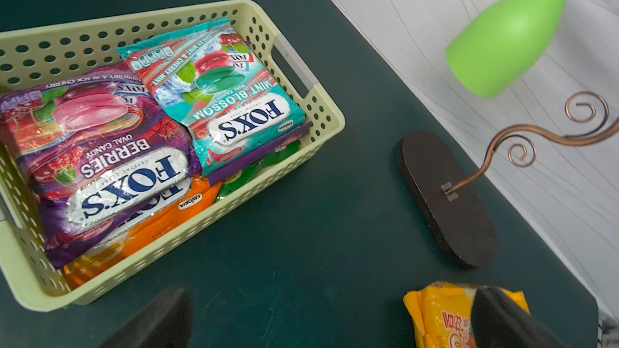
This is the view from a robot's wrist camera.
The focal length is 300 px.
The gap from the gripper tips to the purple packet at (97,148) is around 260 millimeters.
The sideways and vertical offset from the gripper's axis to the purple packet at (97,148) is 202 millimeters left and 34 millimeters down.
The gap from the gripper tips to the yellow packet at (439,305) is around 299 millimeters.
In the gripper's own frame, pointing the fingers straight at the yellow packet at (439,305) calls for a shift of 124 millimeters right and 222 millimeters down.
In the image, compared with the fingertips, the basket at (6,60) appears higher.
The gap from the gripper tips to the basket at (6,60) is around 330 millimeters.
